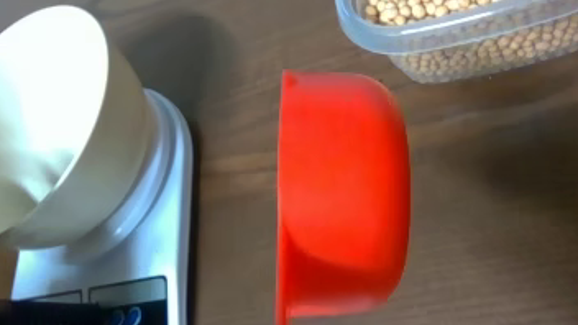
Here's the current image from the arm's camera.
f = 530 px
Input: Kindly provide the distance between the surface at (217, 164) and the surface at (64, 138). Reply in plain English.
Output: Roughly 12.2 centimeters in a straight line.
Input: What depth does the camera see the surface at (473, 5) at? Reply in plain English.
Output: The depth is 26.8 centimeters.
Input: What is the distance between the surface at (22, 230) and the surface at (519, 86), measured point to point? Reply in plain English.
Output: The distance is about 28.9 centimeters.
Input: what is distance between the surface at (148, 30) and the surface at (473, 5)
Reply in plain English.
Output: About 30.1 centimeters.
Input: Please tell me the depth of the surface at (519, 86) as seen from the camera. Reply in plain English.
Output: 30.1 centimeters from the camera.
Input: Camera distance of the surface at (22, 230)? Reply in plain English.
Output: Maybe 29.3 centimeters.
